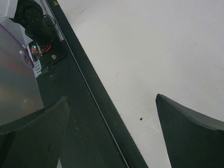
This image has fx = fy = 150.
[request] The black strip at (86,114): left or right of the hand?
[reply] left
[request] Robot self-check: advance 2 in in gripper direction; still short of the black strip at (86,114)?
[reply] yes
